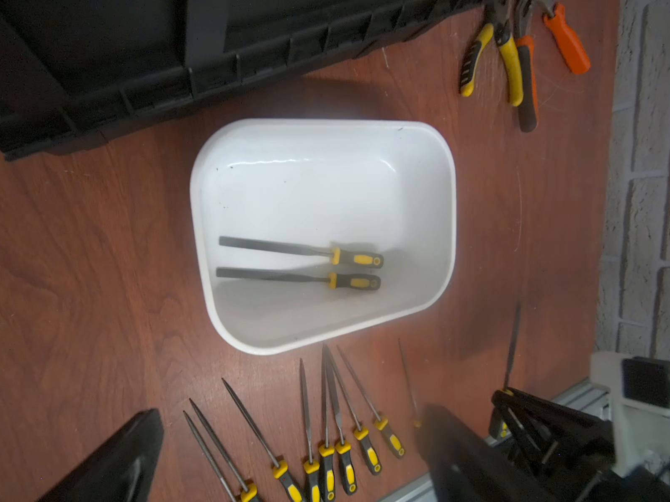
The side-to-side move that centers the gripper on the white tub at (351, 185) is 6.2 cm right.
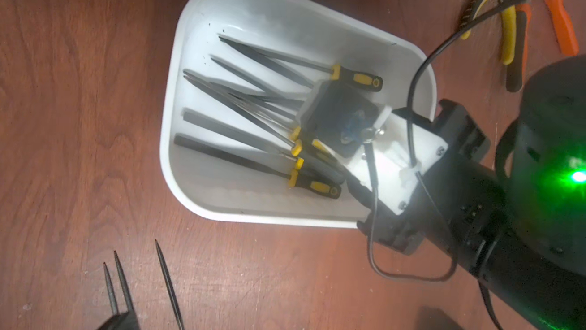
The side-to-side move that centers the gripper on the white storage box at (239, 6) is 3.2 cm left.
